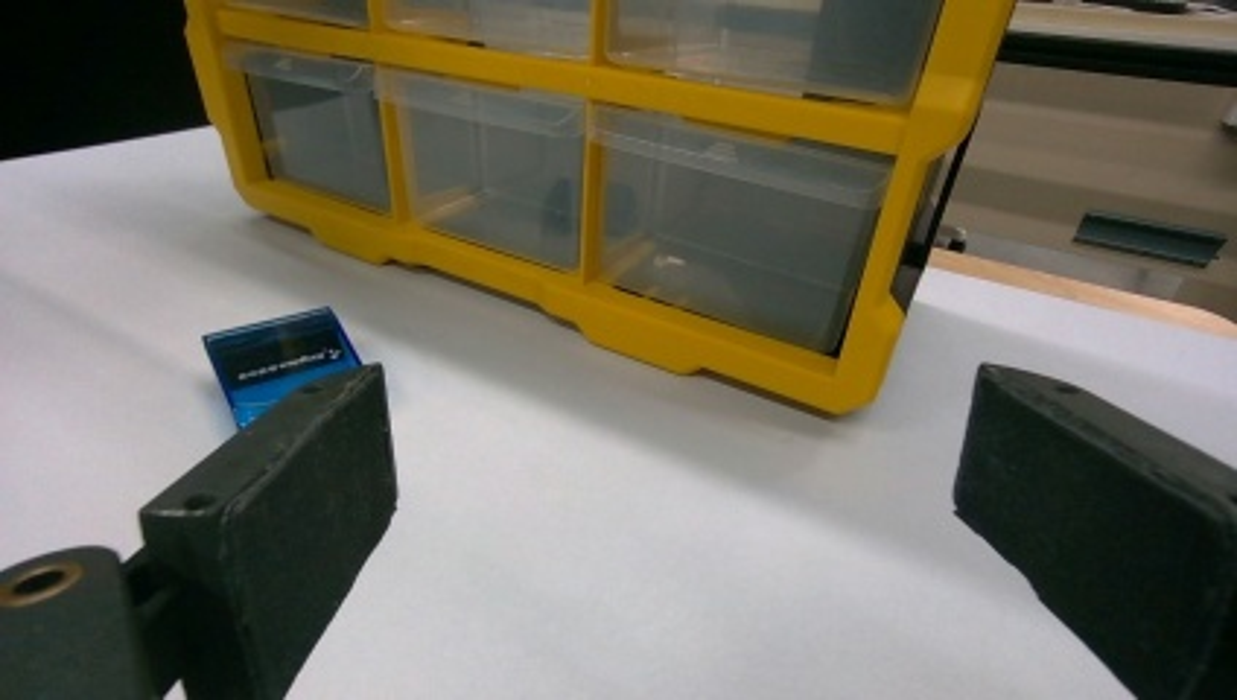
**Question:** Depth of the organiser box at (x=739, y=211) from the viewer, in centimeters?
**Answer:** It's roughly 25.1 cm from the lens.

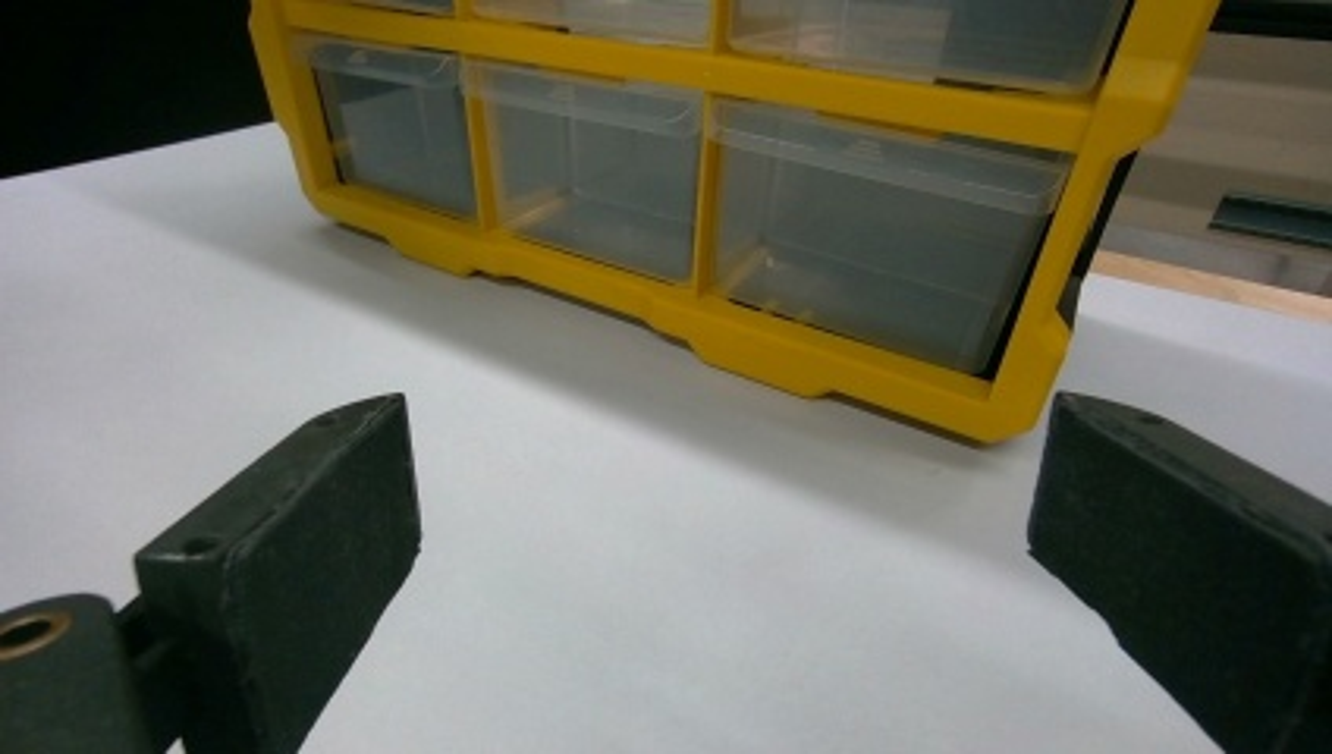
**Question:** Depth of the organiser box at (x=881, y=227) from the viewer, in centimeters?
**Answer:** It's roughly 24.1 cm from the lens.

